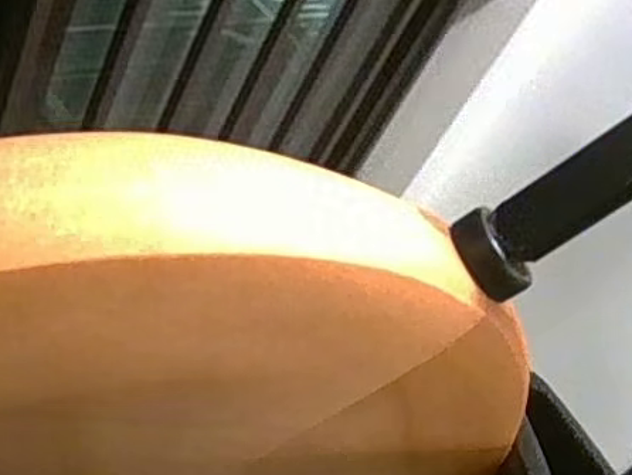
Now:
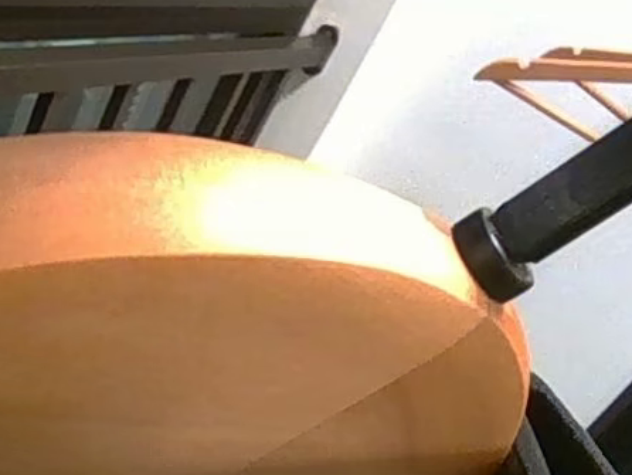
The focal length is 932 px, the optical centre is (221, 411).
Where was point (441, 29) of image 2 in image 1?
out of view
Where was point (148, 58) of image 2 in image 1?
out of view
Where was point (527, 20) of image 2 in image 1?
out of view
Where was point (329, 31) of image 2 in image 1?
out of view
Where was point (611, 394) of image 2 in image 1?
out of view
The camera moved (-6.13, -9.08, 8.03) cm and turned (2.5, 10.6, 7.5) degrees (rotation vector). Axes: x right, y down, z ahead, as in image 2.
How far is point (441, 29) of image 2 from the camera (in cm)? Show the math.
Match in image 1: out of view, so can't triangulate
Depth by eye ≈ 120.1 cm
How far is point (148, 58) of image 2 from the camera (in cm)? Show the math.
Match in image 1: out of view, so can't triangulate
Depth by eye ≈ 98.7 cm
